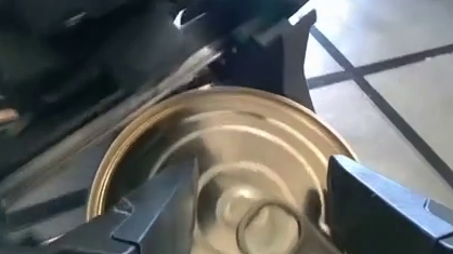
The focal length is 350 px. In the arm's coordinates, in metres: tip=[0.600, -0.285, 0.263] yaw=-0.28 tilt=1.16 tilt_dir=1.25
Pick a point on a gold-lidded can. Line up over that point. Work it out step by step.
Gold-lidded can: at (219, 132)
Going straight down, the gripper lands at: (270, 185)
Gap right in the image ≈ -0.017 m
Gap up in the image ≈ 0.016 m
Image right, in the arm's axes = (cos(yaw), sin(yaw)) = (cos(-0.28), sin(-0.28)) = (0.961, -0.276)
Image up, in the arm's axes = (-sin(yaw), cos(yaw)) = (0.276, 0.961)
Move = gap right × image right + gap up × image up = -0.017 × (0.961, -0.276) + 0.016 × (0.276, 0.961) = (-0.012, 0.020) m
New position = tip + move = (0.600, -0.285) + (-0.012, 0.020) = (0.588, -0.265) m
Distance to move = √((-0.012)² + 0.020²) = 0.023 m
Lined up before moving (within 0.02 m)? 0.023 ≥ 0.02, so no
